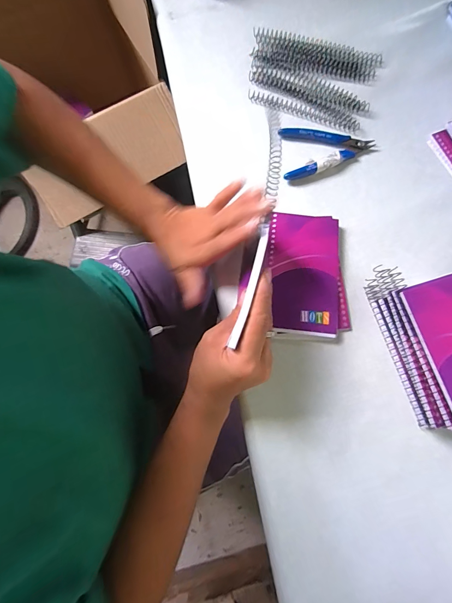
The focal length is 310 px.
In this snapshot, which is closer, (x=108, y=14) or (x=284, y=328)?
(x=284, y=328)

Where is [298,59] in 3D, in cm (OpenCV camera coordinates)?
(10.3, -33.7, 37.9)

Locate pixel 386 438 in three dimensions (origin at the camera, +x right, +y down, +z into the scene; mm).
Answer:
(162, 132, 324)

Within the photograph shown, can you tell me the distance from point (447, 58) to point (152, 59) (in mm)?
493

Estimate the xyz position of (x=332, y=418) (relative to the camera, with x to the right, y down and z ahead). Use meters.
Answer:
(0.109, 0.112, 0.327)

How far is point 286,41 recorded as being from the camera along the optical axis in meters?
0.381

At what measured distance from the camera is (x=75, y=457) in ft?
0.785

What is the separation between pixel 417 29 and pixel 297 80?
0.203 meters

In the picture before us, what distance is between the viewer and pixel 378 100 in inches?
14.57

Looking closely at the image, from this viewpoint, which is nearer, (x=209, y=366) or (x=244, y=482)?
(x=209, y=366)

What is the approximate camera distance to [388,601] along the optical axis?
1.007 feet

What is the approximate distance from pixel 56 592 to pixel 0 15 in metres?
0.878

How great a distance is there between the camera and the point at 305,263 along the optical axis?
337mm

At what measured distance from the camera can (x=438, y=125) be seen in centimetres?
36.4

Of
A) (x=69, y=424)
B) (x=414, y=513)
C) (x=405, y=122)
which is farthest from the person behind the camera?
(x=405, y=122)

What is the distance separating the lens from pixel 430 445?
321 mm

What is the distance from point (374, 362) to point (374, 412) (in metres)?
0.048

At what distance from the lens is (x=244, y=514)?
3.557 ft

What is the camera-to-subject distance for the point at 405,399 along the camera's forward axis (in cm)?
32.8

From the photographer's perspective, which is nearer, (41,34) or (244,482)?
(41,34)

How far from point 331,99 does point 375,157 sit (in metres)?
0.099

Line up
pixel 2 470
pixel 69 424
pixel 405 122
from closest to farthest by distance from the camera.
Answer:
pixel 2 470, pixel 69 424, pixel 405 122

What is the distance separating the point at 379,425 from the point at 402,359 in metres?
0.071
